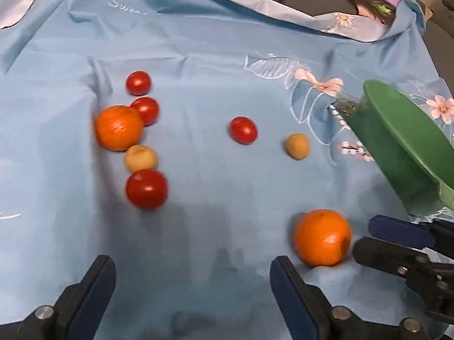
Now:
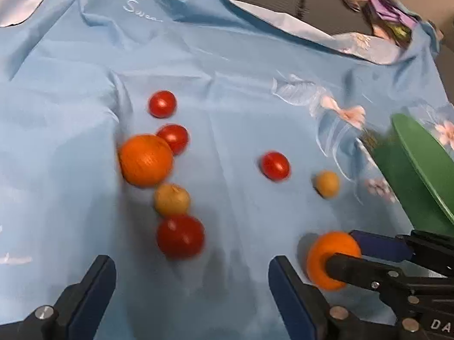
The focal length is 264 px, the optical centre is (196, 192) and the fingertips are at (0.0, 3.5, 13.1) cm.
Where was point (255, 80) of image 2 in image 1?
[229, 58]
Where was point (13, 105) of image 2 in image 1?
[7, 94]
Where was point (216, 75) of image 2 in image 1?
[189, 55]
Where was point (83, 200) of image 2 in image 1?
[65, 167]
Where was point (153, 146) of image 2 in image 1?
[123, 114]
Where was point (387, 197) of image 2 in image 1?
[361, 157]
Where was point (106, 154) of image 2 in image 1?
[83, 124]
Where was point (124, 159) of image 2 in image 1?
[98, 127]
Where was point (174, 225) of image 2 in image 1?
[140, 177]
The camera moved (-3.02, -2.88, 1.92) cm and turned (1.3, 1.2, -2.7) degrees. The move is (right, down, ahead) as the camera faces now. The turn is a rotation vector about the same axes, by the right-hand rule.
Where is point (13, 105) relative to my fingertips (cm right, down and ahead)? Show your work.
Same point in image 1: (7, 94)
Lens distortion: too large to triangulate
Estimated depth ≈ 19.2 cm
Right of the camera ≈ -16.9 cm
Down from the camera ≈ -8.0 cm
Offset = (right, down, depth) - fingertips = (-16.9, -8.0, 19.2) - (0.0, 3.5, 13.1) = (-16.9, -11.5, 6.1) cm
Between the fingers? no
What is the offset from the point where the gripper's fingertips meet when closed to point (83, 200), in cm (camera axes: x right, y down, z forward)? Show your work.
Same point in image 1: (65, 167)
Lens distortion: too large to triangulate
Estimated depth ≈ 17.0 cm
Right of the camera ≈ -7.8 cm
Down from the camera ≈ 0.5 cm
Offset = (right, down, depth) - fingertips = (-7.8, 0.5, 17.0) - (0.0, 3.5, 13.1) = (-7.8, -3.0, 3.9) cm
Between the fingers? no
